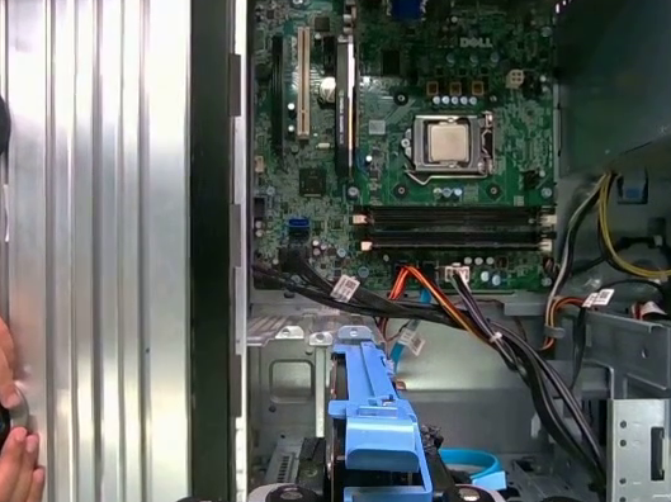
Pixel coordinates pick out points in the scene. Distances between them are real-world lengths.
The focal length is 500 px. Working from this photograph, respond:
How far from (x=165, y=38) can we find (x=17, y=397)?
0.32m

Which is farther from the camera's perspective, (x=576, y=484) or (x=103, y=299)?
(x=103, y=299)

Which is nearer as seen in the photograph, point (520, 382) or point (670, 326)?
point (670, 326)

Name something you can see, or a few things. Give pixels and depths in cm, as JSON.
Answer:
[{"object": "carrier", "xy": [377, 440], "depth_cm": 12.3}]

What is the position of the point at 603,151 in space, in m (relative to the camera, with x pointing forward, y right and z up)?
(0.347, 0.187, 0.069)

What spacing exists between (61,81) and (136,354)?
9.42 inches

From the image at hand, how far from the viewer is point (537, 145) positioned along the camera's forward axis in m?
0.41

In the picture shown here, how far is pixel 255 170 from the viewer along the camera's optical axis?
0.40 metres

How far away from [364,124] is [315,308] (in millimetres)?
154

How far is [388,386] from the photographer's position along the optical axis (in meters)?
0.17

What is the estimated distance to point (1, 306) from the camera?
1.393ft

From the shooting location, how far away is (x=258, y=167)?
402 mm

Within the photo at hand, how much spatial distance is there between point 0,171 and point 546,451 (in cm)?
52.1

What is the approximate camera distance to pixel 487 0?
408 mm

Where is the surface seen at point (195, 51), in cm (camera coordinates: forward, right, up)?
(25.1, -6.9, 9.9)

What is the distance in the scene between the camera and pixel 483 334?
34.8 centimetres

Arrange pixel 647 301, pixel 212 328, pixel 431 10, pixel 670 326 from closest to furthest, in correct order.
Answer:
pixel 212 328 < pixel 670 326 < pixel 647 301 < pixel 431 10

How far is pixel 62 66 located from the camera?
1.400 ft
